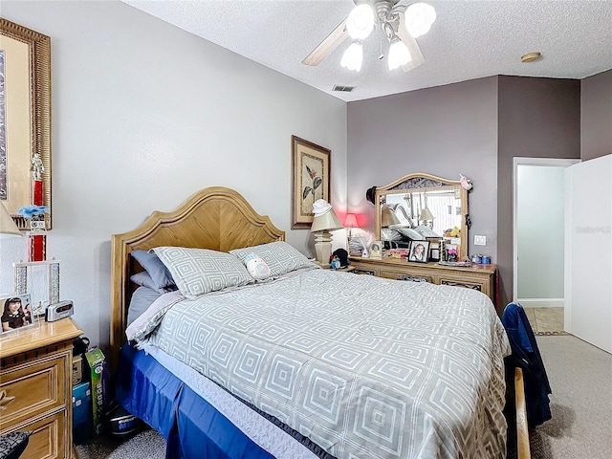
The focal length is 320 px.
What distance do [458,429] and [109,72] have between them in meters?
2.74

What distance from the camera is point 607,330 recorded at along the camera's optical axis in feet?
10.2

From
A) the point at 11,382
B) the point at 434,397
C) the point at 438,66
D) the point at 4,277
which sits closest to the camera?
the point at 434,397

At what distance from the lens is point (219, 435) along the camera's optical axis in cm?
139

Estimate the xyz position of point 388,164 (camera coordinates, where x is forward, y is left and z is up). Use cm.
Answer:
(413, -108, 84)

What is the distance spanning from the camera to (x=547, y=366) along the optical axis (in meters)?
2.80

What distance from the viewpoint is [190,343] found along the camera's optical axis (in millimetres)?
1533

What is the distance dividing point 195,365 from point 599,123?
452 centimetres

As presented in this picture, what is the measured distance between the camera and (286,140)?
3555 millimetres

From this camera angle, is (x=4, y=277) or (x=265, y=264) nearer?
(x=4, y=277)

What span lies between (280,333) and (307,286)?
93 centimetres

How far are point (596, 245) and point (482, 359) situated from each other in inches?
123

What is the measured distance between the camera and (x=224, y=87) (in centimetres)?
291

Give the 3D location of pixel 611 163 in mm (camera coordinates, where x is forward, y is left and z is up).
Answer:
(3057, -2940, 640)

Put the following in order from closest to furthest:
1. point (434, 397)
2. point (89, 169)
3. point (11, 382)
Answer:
point (434, 397)
point (11, 382)
point (89, 169)

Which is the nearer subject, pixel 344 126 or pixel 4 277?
pixel 4 277

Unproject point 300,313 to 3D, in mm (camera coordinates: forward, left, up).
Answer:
(1619, 27, -426)

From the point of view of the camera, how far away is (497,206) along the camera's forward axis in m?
3.44

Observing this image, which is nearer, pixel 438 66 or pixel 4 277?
pixel 4 277

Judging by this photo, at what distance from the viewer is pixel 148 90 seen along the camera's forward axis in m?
2.39

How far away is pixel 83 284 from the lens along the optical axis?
206cm

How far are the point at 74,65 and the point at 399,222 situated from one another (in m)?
3.47

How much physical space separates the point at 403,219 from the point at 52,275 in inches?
137
